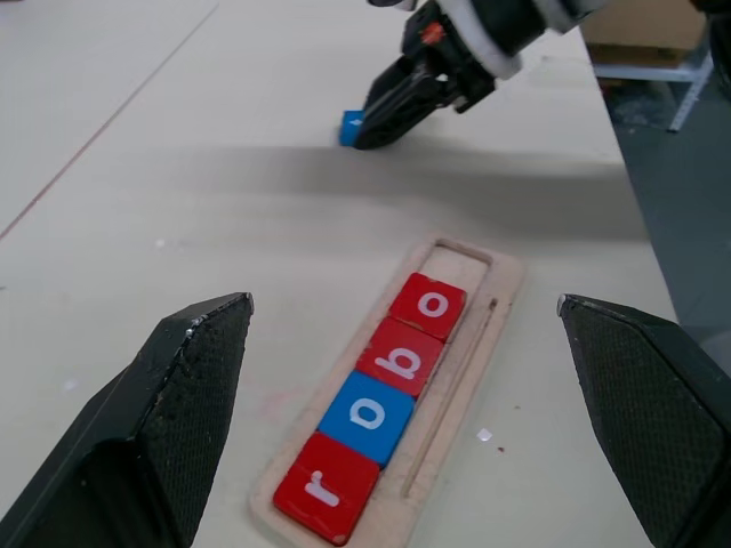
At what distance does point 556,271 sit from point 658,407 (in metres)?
0.18

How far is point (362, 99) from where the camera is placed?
13.30 inches

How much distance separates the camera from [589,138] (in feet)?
1.02

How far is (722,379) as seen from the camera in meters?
0.06

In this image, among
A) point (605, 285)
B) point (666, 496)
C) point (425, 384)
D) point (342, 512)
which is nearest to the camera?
point (666, 496)

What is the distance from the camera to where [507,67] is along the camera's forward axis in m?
0.25

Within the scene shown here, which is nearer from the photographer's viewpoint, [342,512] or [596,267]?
[342,512]

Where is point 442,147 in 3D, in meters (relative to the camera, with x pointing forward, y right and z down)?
(0.299, 0.052, -0.087)

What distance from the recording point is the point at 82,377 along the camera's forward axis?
19.1 cm

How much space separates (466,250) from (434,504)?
0.13 meters

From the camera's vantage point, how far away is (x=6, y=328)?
0.21 metres

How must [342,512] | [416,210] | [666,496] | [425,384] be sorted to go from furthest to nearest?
[416,210]
[425,384]
[342,512]
[666,496]

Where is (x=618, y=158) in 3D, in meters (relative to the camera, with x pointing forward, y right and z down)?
(0.297, 0.170, -0.081)

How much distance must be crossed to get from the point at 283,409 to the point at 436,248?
0.385ft

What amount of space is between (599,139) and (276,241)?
23.4 cm

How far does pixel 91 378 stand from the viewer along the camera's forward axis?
19.1 centimetres

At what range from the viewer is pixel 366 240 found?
24.7 cm

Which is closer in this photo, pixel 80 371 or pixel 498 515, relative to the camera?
pixel 498 515

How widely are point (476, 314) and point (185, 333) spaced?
0.17m

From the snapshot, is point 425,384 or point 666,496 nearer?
point 666,496

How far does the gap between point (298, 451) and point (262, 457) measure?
14mm

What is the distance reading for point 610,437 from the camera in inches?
3.24

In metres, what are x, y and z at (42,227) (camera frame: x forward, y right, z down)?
(0.250, -0.183, -0.029)
